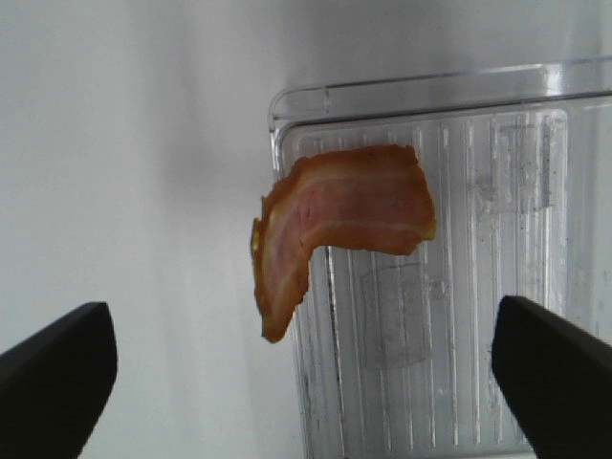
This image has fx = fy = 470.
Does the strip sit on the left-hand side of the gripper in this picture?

No.

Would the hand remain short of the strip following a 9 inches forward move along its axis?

No.

